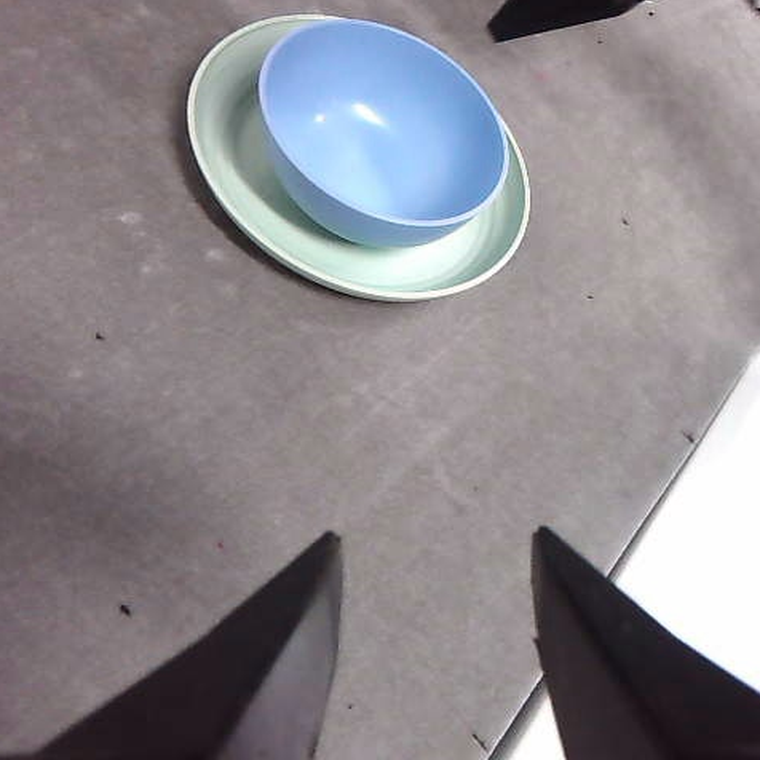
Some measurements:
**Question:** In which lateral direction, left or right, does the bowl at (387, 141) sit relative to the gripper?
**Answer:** left

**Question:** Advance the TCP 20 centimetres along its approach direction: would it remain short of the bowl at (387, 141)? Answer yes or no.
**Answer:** yes

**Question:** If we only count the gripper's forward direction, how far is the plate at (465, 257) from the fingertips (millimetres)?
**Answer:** approximately 323 millimetres

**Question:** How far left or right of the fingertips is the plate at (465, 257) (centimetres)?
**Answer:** right: 1.4 centimetres

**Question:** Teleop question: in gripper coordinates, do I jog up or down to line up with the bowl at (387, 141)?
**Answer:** up

